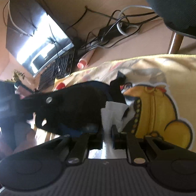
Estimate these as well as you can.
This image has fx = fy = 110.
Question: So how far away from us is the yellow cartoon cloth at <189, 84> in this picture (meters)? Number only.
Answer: 0.12

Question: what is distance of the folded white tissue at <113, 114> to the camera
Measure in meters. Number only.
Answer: 0.13

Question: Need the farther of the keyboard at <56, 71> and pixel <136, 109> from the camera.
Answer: keyboard at <56, 71>

